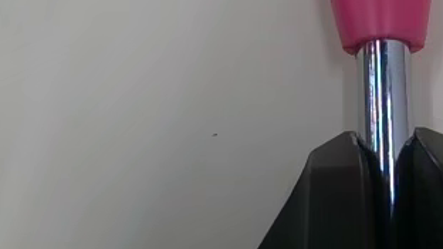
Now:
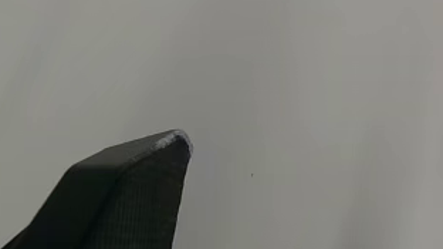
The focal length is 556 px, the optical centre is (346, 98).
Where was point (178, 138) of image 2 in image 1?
on the gripper
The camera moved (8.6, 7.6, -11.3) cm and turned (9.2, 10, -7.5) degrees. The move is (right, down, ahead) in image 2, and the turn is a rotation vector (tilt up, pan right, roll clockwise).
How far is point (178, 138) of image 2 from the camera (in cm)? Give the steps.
Match in image 1: it moves with the camera, so can't triangulate
Estimated depth ≈ 9.4 cm
